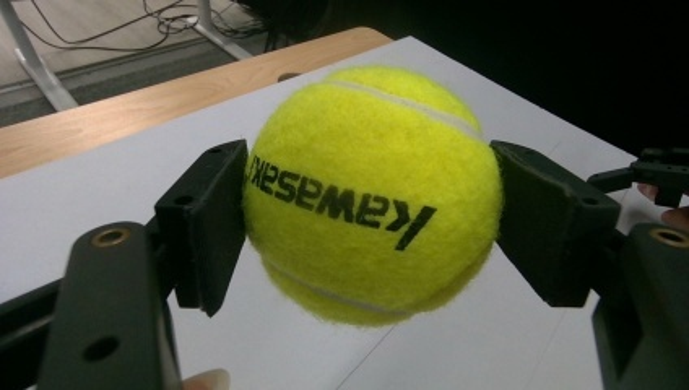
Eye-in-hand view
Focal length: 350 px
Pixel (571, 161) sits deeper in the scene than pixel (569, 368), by 7.1 in.
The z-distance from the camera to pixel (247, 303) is 9.9 in.
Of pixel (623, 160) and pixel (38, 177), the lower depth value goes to pixel (38, 177).
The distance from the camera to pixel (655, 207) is 16.1 in.
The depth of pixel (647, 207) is 16.0 in.
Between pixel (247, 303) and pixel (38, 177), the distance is 8.5 in.
